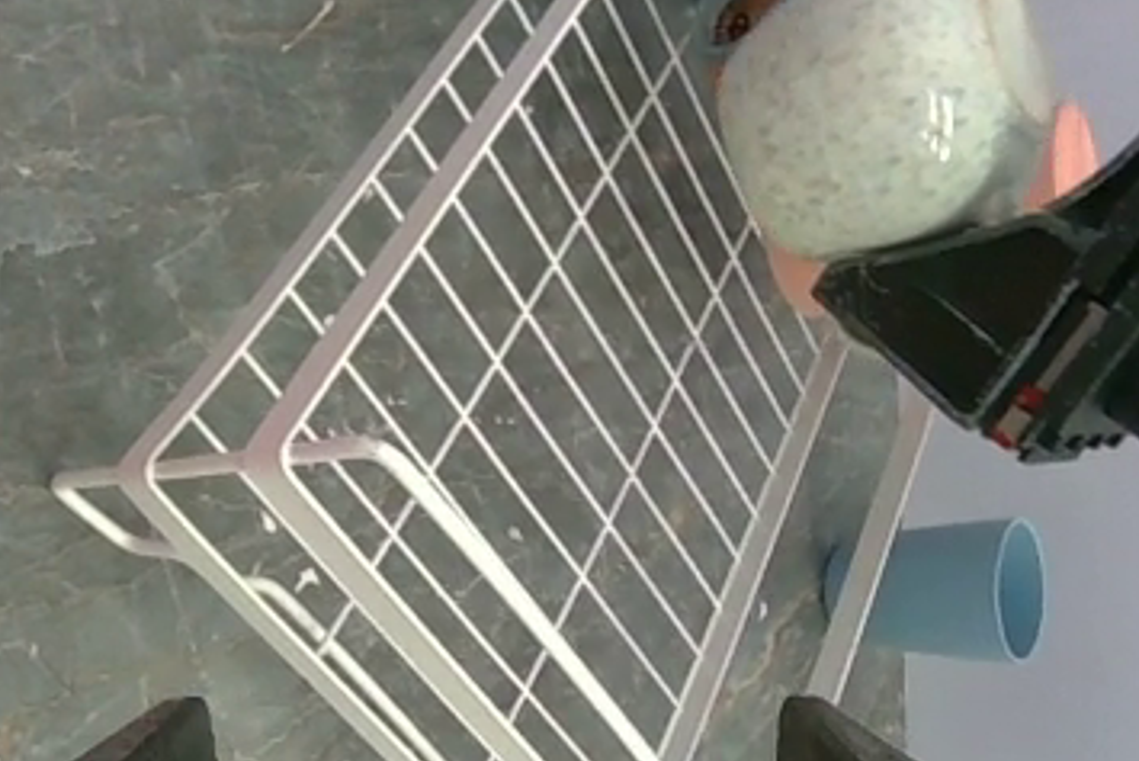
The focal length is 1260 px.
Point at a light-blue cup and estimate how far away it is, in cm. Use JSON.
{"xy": [964, 586], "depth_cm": 65.7}
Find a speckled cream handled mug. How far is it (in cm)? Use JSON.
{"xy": [887, 104], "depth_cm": 37.1}
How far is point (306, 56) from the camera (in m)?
0.43
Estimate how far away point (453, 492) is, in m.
0.48
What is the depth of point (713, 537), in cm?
63.1
